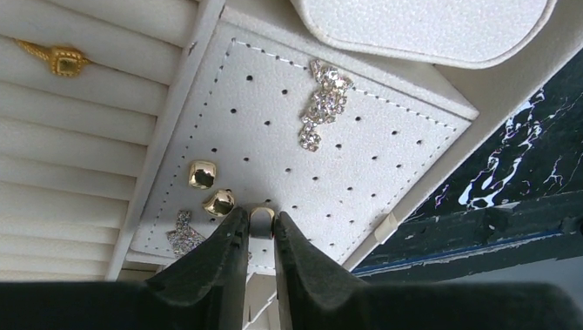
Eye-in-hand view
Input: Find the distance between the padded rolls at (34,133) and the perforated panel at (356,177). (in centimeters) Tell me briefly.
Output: About 11.1 cm, straight-line.
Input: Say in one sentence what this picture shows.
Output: A dark gripper reaches into a pale jewelry box, with its tips at a shiny gold-toned piece of jewelry on a panel dotted with small holes.
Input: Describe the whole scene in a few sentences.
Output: A pale jewelry box sits open on a dark surface with white marble-like veins. Its panel of small holes holds sparkling clear-stoned pieces and shiny gold-toned ones, and a gold ring sits in the padded rolls to the left. A dark two-fingered gripper reaches in from the bottom edge, with its tips at one of the gold-toned pieces.
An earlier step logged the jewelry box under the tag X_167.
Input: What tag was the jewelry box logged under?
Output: X_167
